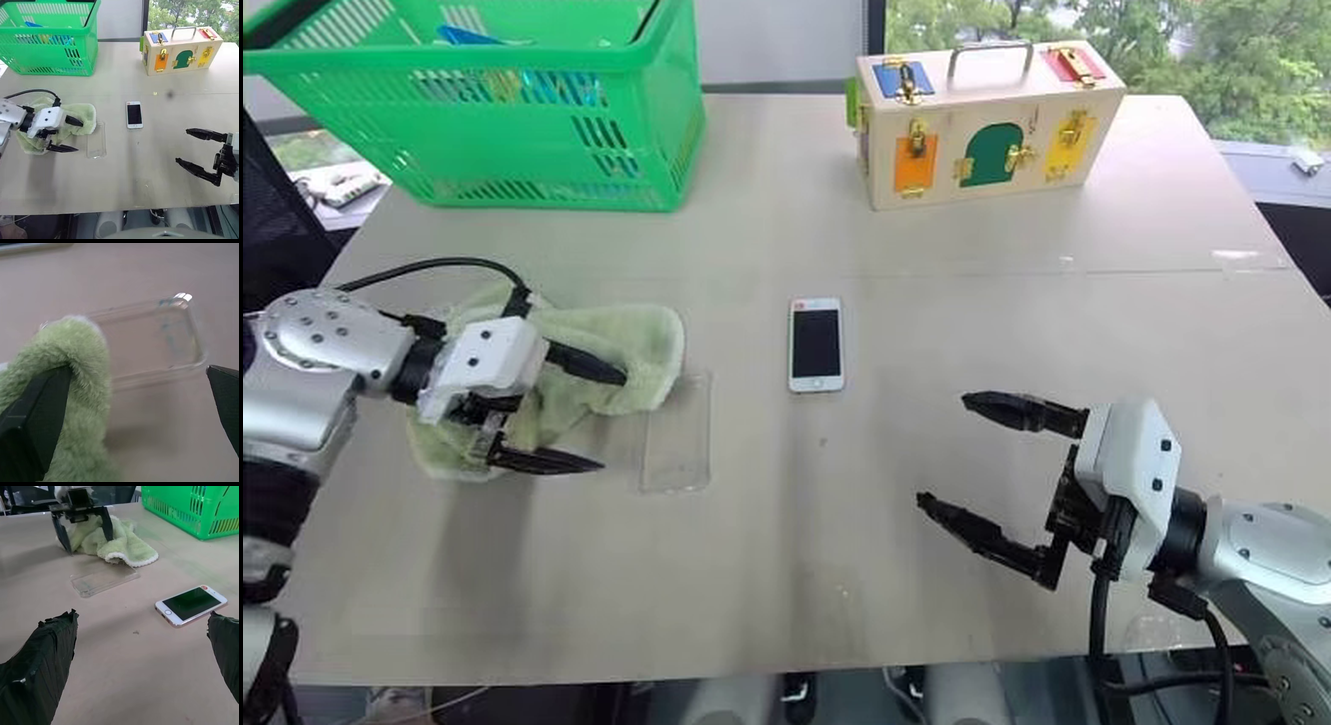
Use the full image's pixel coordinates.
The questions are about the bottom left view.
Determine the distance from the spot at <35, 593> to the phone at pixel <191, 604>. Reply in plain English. The phone at pixel <191, 604> lies at a distance from the spot at <35, 593> of about 24.7 cm.
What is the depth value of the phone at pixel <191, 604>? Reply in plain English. The phone at pixel <191, 604> sits 29.5 cm from the camera.
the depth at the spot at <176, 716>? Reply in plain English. Measured from the camera, the spot at <176, 716> is 17.8 cm away.
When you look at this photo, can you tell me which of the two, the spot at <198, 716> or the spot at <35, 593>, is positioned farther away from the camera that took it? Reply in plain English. Between the spot at <198, 716> and the spot at <35, 593>, the more distant from the lens is the spot at <35, 593>.
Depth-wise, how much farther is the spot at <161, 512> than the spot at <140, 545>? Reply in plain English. With the spot at <140, 545> set to zero depth, the spot at <161, 512> sits at 16.6 cm.
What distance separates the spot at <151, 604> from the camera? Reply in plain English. Measured from the camera, the spot at <151, 604> is 30.1 cm away.
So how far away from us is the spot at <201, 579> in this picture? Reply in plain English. The spot at <201, 579> lies at roughly 35.9 cm from the camera.
